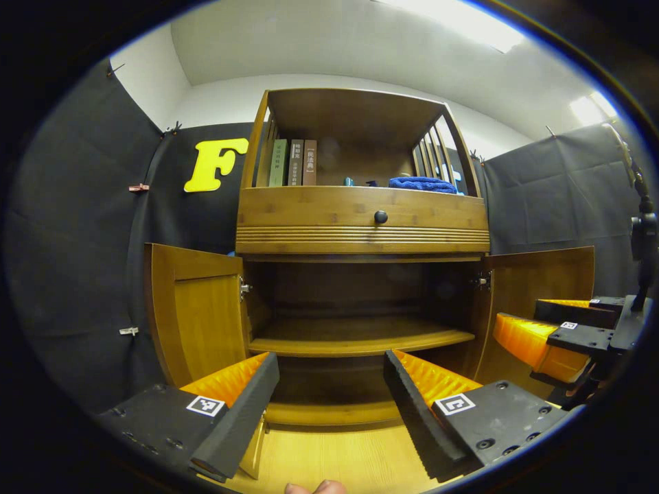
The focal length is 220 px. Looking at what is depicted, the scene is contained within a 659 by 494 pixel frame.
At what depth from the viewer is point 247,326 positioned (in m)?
0.43

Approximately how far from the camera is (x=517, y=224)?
104.8cm

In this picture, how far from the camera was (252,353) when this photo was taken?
418 millimetres

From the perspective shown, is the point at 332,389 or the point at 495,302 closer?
the point at 495,302

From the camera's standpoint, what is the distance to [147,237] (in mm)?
751

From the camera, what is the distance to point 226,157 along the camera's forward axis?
89.0 cm

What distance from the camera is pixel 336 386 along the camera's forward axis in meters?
0.66

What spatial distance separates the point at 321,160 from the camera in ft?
2.86

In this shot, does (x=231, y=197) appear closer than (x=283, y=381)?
No

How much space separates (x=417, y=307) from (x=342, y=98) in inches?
35.21

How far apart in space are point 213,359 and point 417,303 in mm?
735

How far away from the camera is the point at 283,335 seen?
52.3 cm

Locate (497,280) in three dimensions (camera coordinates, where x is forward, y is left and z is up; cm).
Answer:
(36.7, -36.0, -8.1)

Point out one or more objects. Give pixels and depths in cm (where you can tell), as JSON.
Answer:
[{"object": "black stand", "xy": [641, 233]}, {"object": "wooden shoe cabinet", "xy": [362, 226], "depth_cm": 42.8}, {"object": "inner shelf", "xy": [362, 338], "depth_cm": 50.0}, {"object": "blue cloth", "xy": [421, 183], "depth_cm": 53.4}]

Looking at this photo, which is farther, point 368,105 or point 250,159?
point 368,105

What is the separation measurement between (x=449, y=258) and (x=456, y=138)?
43.8 centimetres

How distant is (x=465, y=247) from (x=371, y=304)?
44.3 cm

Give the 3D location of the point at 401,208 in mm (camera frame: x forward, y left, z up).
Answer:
(436, -151, 92)
